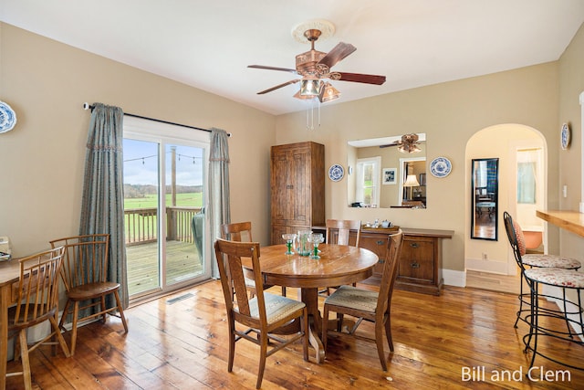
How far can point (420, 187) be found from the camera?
4.38 m

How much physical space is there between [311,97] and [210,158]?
6.97 feet

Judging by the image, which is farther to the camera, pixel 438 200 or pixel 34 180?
pixel 438 200

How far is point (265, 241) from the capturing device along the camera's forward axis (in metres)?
5.52

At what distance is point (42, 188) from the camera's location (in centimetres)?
281

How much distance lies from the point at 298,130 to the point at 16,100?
151 inches

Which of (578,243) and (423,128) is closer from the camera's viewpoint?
(578,243)

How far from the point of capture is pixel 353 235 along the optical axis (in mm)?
4383

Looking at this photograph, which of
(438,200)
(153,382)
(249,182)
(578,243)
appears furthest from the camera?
(249,182)

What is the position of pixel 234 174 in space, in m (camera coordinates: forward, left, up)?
(4.86, 0.94, 0.33)

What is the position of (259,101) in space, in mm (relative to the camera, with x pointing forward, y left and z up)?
(4926, 540, 1553)

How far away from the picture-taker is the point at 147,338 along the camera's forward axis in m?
2.72

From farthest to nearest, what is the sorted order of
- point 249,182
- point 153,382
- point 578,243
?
point 249,182 → point 578,243 → point 153,382

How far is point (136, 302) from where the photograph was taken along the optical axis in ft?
11.6

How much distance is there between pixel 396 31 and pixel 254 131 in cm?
300

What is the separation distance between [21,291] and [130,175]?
6.12ft

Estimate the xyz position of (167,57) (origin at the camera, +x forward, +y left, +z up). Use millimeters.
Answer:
(3324, 1402, 1541)

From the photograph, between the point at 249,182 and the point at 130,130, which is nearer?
the point at 130,130

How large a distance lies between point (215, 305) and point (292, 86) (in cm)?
309

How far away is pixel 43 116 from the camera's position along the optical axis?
111 inches

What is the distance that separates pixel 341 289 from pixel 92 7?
316cm

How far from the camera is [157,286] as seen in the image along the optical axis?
3875 mm

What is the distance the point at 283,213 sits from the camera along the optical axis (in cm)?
509
